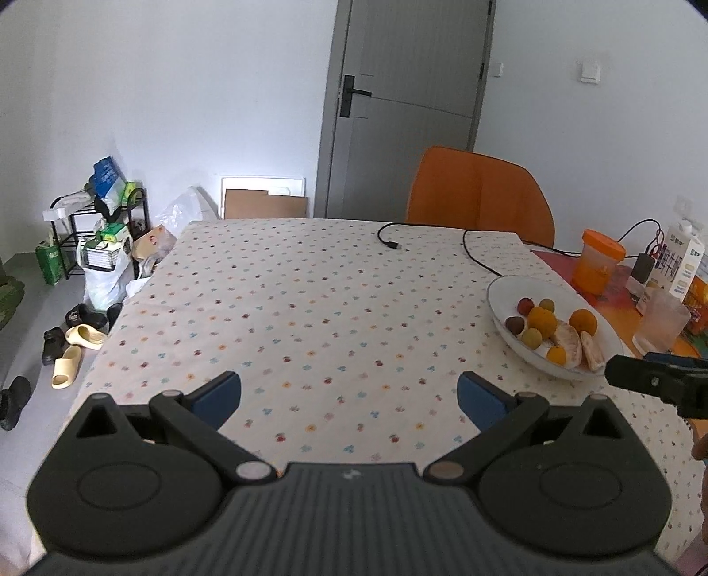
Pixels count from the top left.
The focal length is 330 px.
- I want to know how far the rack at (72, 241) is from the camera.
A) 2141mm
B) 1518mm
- B) 1518mm
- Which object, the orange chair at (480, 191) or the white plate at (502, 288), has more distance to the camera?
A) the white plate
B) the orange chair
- B) the orange chair
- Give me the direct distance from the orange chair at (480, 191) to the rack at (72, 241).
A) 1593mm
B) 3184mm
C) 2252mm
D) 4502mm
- C) 2252mm
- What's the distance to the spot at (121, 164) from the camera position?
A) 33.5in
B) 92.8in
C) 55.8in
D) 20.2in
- C) 55.8in
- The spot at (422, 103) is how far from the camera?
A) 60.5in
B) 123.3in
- A) 60.5in
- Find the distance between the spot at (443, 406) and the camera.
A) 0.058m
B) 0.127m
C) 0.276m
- C) 0.276m
